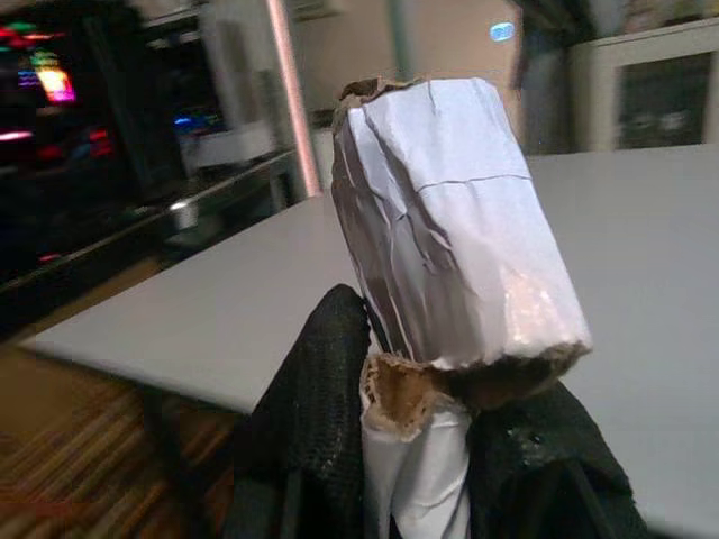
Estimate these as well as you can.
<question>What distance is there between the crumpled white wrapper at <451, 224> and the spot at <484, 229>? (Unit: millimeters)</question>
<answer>Around 5 millimeters, point to point.</answer>
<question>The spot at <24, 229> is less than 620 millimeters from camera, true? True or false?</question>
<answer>False</answer>
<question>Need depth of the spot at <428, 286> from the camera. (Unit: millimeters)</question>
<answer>I'd say 65 millimeters.</answer>
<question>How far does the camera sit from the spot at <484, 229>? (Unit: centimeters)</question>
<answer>Roughly 6.2 centimeters.</answer>
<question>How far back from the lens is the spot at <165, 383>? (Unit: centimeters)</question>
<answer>About 33.4 centimeters from the camera.</answer>
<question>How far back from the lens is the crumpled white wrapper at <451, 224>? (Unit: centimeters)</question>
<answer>Depth: 6.2 centimeters.</answer>
